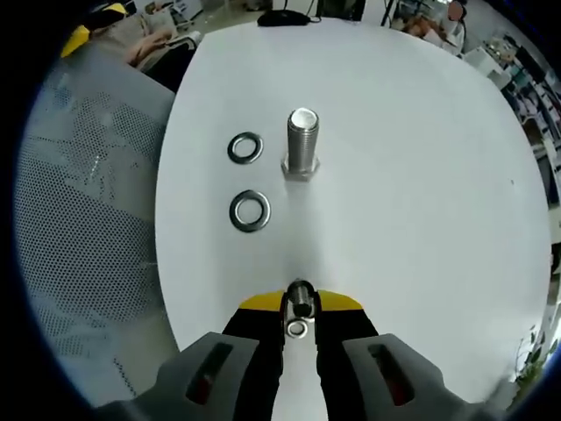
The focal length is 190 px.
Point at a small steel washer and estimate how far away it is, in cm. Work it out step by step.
Position in the image: (250, 195)
Edges: (250, 190), (250, 231)
Size in pixels = 231 - 190 = 41 px
Actual size ≈ 3.6 cm
Depth = focal length * actual size / size in pixels = 190 * 3.6 / 41 = 16.7 cm
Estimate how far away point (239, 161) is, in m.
0.168
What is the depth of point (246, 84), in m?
0.195
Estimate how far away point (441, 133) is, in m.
0.185
